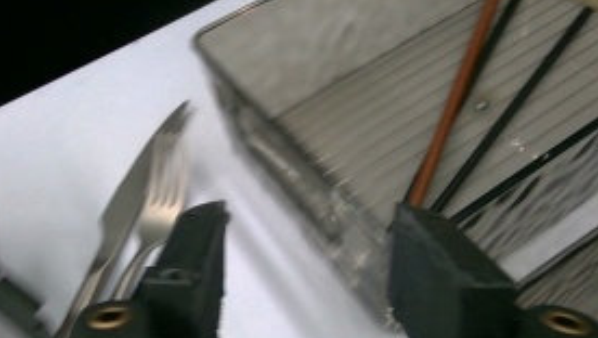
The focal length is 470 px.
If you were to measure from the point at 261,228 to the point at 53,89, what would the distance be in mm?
214

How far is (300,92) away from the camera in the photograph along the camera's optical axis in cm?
29.8

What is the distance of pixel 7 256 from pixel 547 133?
307mm

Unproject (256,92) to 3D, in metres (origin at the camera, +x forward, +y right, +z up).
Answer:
(0.277, -0.025, 0.044)

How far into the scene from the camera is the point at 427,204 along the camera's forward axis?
0.24 m

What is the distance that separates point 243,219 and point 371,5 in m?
0.15

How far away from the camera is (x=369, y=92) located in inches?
11.75

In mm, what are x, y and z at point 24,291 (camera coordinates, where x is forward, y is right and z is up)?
(168, -105, -47)

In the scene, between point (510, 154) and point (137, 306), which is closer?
point (137, 306)

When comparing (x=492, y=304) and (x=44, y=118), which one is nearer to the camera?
(x=492, y=304)

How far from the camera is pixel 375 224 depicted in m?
0.15

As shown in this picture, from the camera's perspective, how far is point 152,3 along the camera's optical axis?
0.41m

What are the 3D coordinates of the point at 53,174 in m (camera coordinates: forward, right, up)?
(0.291, -0.158, -0.003)

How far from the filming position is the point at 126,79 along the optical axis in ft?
1.12

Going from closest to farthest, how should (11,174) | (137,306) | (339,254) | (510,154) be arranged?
(137,306)
(339,254)
(510,154)
(11,174)

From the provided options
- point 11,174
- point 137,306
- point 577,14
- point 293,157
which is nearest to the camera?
point 137,306

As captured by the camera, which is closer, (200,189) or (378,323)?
(378,323)

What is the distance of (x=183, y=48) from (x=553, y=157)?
0.27 m

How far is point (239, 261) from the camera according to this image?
0.24m

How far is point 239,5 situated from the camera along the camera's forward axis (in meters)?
0.39

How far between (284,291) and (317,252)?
0.085 feet

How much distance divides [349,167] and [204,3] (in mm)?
245

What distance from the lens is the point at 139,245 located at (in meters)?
0.25
